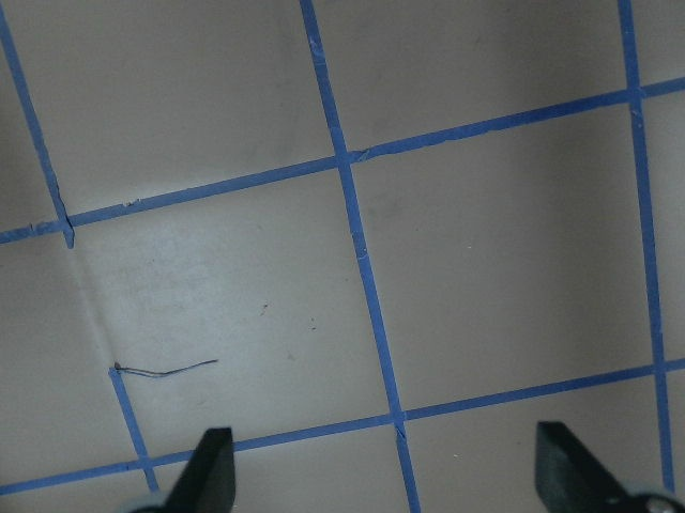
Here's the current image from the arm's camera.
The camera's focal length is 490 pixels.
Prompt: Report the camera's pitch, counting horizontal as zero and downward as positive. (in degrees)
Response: 77

